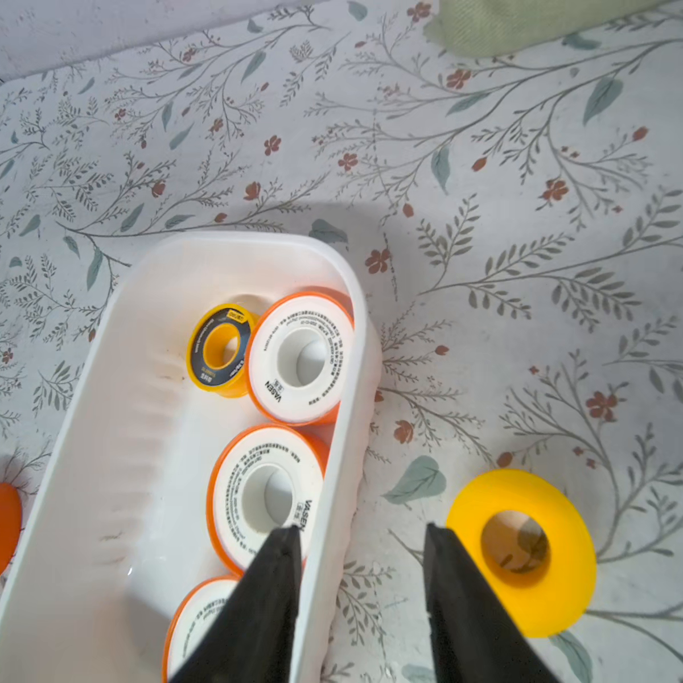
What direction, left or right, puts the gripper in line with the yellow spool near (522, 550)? right
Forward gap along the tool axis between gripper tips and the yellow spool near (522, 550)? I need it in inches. about 2 in
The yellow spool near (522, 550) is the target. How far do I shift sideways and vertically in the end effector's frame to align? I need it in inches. right by 3 in, down by 3 in
